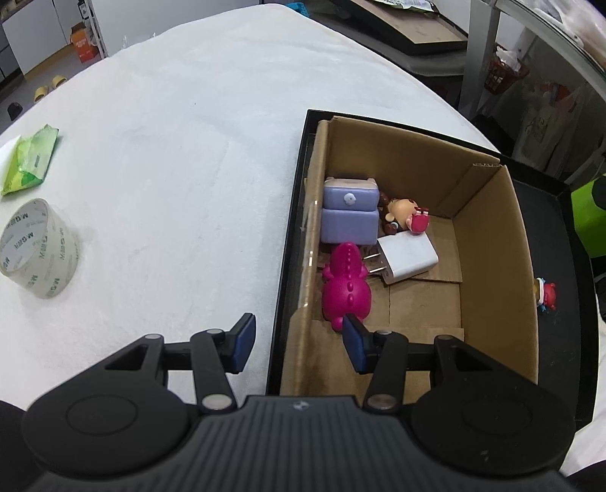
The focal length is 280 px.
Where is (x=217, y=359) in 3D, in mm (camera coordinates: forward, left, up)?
(80, 25, -33)

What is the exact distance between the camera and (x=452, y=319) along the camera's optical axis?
0.693 feet

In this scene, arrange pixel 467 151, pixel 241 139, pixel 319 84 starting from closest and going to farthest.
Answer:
pixel 467 151 < pixel 241 139 < pixel 319 84

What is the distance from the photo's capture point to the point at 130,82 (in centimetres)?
32.8

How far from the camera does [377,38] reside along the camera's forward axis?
463mm

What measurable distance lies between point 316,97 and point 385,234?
211 millimetres

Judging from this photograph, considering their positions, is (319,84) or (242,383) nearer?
(242,383)

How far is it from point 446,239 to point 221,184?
0.22 metres

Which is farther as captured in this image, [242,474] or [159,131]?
[159,131]

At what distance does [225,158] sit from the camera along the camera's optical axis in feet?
0.87

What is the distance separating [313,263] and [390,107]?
293mm

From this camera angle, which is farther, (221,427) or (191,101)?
(191,101)

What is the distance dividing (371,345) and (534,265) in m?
0.29

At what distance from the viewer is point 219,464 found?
0.04 meters

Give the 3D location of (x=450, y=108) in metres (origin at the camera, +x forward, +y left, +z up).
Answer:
(0.332, -0.224, 0.212)

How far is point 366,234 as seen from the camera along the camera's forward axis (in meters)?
0.20

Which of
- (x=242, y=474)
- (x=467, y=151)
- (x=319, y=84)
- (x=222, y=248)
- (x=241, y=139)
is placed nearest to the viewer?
(x=242, y=474)

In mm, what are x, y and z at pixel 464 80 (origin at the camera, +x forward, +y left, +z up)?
(441, -353, 367)

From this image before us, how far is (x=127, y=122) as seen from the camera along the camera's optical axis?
0.29 meters

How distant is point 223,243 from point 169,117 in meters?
0.20

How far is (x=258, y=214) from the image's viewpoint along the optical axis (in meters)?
0.24

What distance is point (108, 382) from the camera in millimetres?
57

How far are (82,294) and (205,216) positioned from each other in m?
0.14
